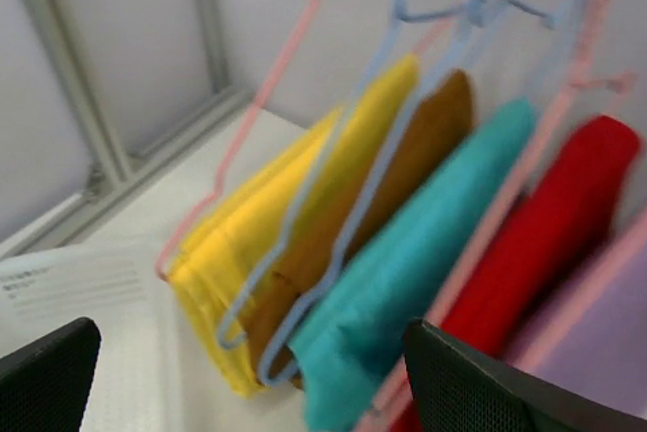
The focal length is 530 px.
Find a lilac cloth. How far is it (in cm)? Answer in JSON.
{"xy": [607, 346], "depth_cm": 29.6}
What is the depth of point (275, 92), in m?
0.927
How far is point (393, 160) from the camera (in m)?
0.391
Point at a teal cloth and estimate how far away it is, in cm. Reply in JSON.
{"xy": [347, 346], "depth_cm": 31.9}
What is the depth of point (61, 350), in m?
0.120
